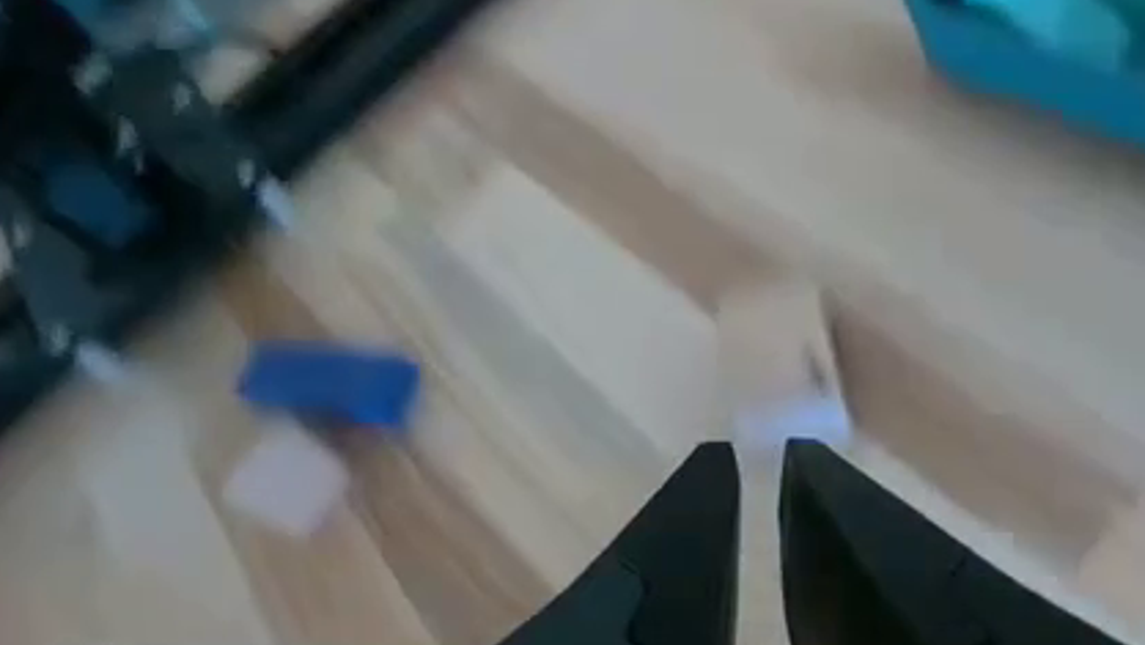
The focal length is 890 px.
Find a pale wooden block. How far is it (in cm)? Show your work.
Location: (775, 341)
Edge pixels: (724, 380), (832, 358)
Apparent size = sqrt((832 - 724)^2 + (380 - 358)^2) = 110 px
True size ≈ 3.6 cm
Depth = focal length * true size / apparent size = 890 * 3.6 / 110 = 29.1 cm
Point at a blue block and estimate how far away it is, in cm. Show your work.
Location: (317, 380)
Edge pixels: (324, 417), (333, 346)
Apparent size = sqrt((333 - 324)^2 + (417 - 346)^2) = 72 px
True size ≈ 2.8 cm
Depth = focal length * true size / apparent size = 890 * 2.8 / 72 = 34.6 cm
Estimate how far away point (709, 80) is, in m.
0.39
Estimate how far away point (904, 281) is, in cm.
29.3
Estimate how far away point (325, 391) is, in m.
0.34
